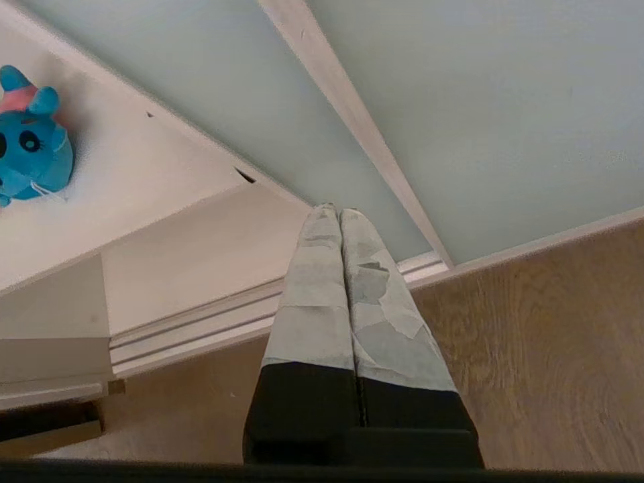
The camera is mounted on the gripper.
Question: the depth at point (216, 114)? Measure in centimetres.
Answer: It's about 26.4cm away.

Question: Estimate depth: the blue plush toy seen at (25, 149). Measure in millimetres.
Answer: It's about 519mm away.

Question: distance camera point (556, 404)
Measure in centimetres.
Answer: That's 84.8cm.

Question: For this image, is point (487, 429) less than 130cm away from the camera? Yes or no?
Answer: yes

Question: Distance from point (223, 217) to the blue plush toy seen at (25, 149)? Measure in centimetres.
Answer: Around 55.2cm.

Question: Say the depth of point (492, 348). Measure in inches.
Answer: The depth is 35.5in.

